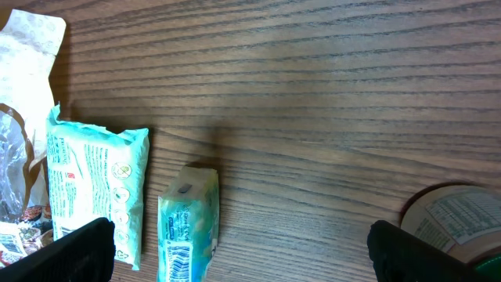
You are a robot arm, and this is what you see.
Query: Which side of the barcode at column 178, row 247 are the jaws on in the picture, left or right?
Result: Right.
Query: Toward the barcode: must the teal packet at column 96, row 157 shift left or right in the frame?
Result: Right.
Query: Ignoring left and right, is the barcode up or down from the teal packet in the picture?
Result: Down.
